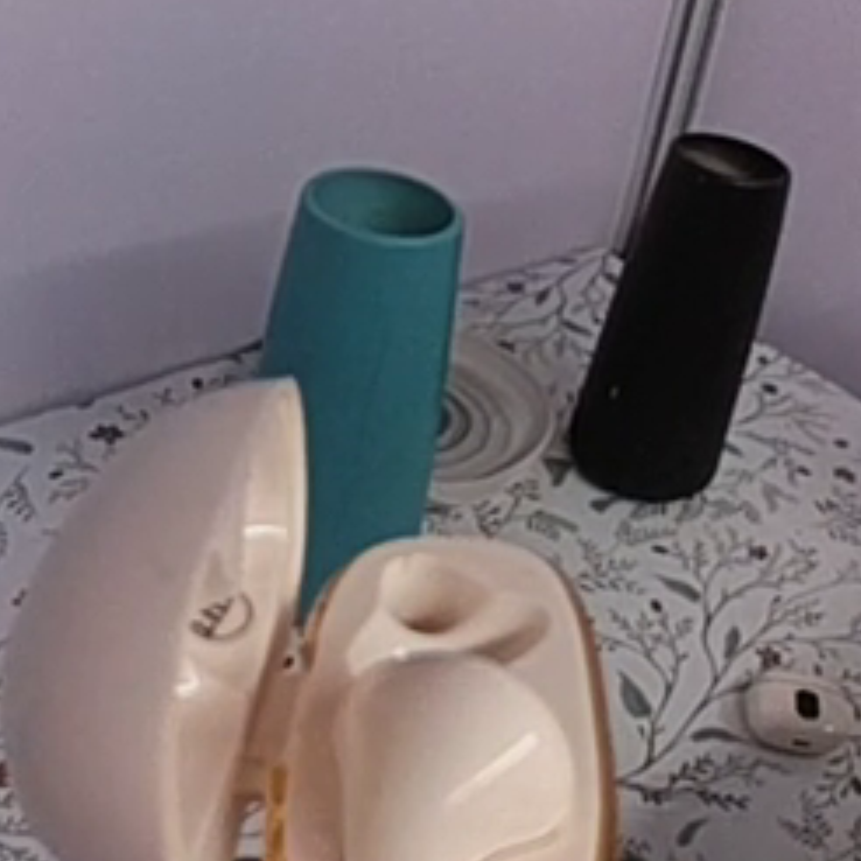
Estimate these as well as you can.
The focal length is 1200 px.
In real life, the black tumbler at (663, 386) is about 9 inches long.
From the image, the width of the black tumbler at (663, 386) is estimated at 3 inches.
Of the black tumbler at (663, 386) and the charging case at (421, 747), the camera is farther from the black tumbler.
